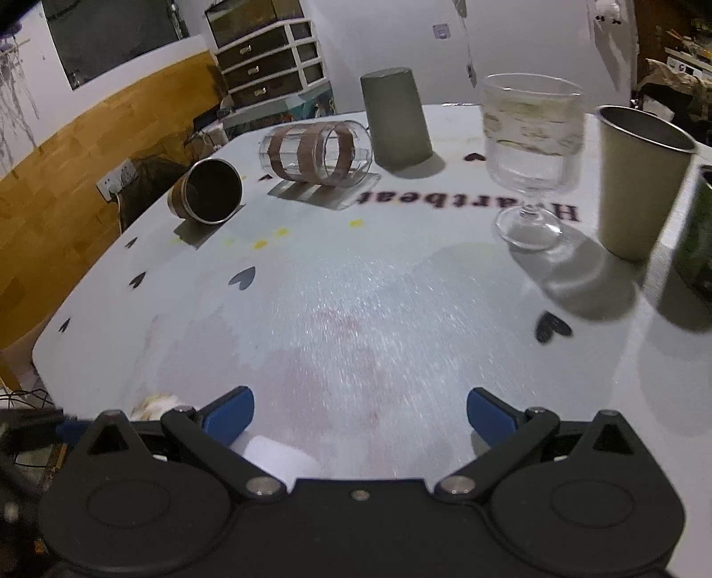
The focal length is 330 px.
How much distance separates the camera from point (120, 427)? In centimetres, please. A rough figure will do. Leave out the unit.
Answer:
7
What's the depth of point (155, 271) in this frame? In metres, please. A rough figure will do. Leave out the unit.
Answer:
0.35
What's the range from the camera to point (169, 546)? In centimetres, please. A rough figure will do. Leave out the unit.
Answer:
4
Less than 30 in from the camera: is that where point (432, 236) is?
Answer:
yes
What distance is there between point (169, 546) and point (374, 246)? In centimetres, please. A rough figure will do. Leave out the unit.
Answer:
25
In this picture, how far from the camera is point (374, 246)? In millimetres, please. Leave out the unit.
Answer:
268
